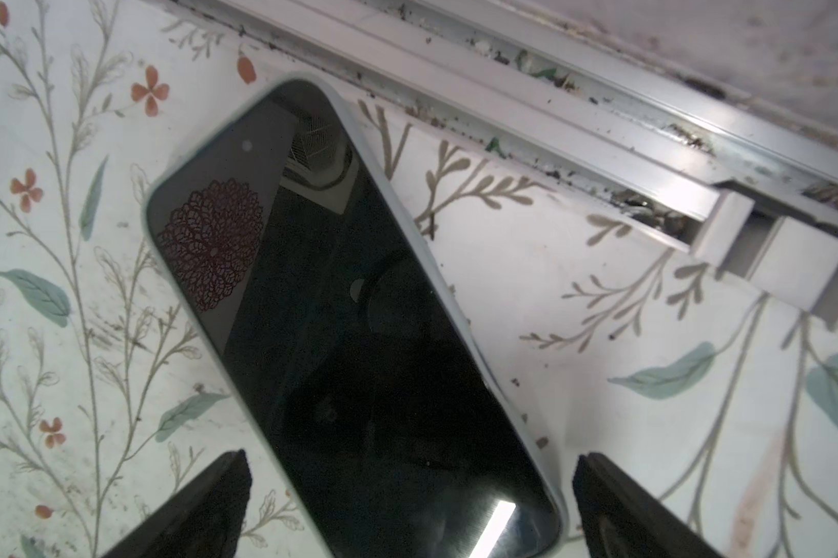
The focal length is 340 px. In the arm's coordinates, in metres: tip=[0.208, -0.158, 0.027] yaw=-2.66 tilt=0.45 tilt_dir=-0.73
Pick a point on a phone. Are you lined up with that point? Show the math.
Phone: at (293, 252)
Going straight down, the gripper lands at: (416, 456)
Offset right in the image ≈ -0.036 m
Offset up in the image ≈ 0.057 m
Image right, in the arm's axes = (cos(yaw), sin(yaw)) = (cos(-2.66), sin(-2.66)) = (-0.886, -0.463)
Image up, in the arm's axes = (-sin(yaw), cos(yaw)) = (0.463, -0.886)
Move = offset right × image right + offset up × image up = -0.036 × (-0.886, -0.463) + 0.057 × (0.463, -0.886) = (0.058, -0.034) m
Goal = tip + move = (0.208, -0.158) + (0.058, -0.034) = (0.266, -0.192) m
Distance to move = √(0.058² + (-0.034)²) = 0.067 m
Lined up (within 0.02 m)? 0.067 ≥ 0.02, so no
